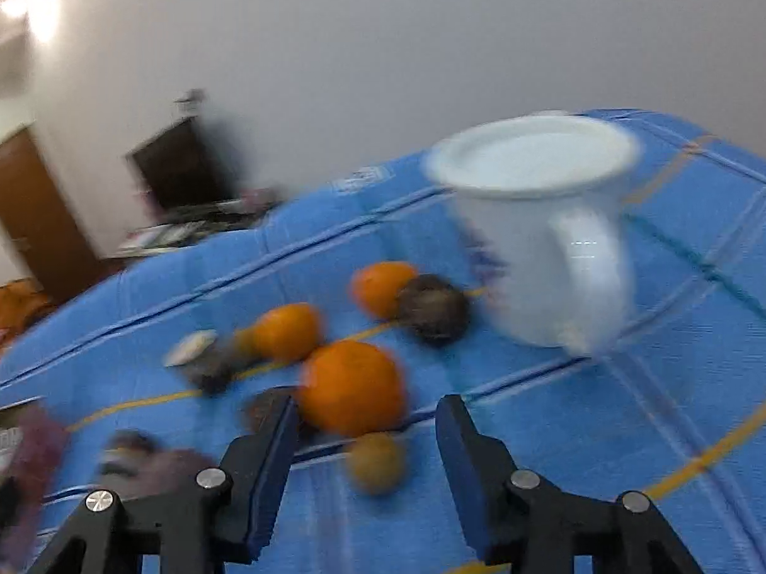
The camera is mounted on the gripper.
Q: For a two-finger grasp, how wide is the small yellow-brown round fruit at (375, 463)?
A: 2.6 centimetres
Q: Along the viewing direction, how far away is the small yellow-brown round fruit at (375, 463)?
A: 15.0 centimetres
